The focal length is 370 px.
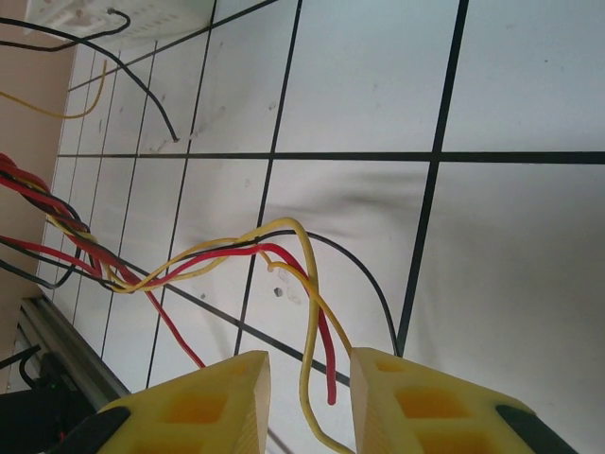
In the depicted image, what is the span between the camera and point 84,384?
367 mm

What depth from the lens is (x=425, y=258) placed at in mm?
145

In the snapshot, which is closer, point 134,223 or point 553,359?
point 553,359

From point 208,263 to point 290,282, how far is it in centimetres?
7.8

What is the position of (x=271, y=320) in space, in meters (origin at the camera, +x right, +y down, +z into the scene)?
(-0.016, 0.048, 0.201)

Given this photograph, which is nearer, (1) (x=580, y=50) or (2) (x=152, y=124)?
(1) (x=580, y=50)

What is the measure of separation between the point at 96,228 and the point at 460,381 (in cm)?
42.5

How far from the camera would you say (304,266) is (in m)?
0.189

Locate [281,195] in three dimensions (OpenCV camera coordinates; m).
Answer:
(-0.012, -0.020, 0.207)

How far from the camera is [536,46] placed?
4.98 inches

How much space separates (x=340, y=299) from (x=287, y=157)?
84mm

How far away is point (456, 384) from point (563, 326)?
0.066m

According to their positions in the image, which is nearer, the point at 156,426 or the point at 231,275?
the point at 156,426

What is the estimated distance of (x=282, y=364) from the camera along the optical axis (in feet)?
0.630

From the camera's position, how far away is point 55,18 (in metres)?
0.314

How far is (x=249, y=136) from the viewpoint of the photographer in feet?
0.766

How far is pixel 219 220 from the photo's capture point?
24.6 centimetres
